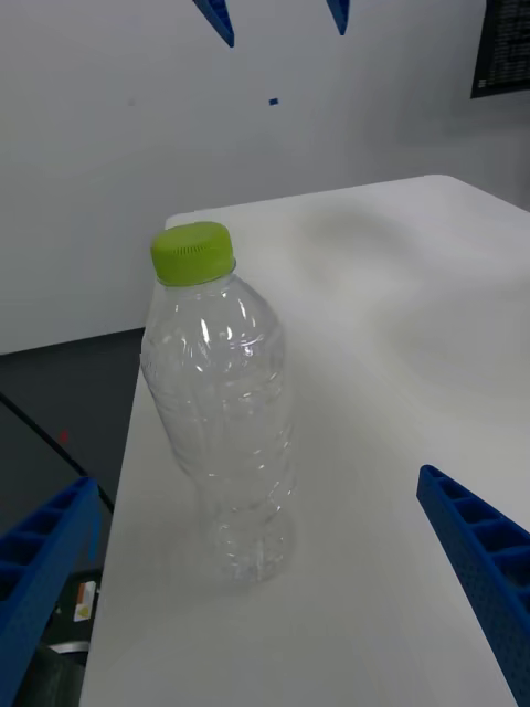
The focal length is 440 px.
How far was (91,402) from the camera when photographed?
166.4cm

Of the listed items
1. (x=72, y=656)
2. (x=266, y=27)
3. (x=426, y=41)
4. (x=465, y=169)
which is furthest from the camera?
(x=465, y=169)

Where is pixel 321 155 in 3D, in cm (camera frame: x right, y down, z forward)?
(24.2, -79.5, 170.1)

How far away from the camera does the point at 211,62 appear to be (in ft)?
4.82

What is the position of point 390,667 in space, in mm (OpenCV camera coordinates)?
(64, 154, 213)

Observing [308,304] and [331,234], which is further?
[331,234]

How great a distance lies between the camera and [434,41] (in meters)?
1.54

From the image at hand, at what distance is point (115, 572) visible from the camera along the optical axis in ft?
0.87

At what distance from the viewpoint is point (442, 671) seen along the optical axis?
0.688 ft

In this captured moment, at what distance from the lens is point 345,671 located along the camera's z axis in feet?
0.70

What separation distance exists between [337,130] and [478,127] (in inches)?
23.41

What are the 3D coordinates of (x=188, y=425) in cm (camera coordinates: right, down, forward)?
(-3.0, 2.9, 18.2)

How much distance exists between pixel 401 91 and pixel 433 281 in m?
1.44

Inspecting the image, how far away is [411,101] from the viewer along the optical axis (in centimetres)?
164.3

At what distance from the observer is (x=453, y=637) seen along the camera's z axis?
0.22 meters

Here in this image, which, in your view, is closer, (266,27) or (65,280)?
(266,27)

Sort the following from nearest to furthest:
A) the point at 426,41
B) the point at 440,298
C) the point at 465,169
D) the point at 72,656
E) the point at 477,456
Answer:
the point at 477,456 → the point at 440,298 → the point at 72,656 → the point at 426,41 → the point at 465,169

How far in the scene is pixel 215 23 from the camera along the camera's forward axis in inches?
15.38

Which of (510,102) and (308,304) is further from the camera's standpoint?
(510,102)

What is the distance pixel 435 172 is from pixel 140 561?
1.97 meters

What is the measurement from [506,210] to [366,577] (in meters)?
0.69

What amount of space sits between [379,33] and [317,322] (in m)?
1.53

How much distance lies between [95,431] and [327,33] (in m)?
1.60
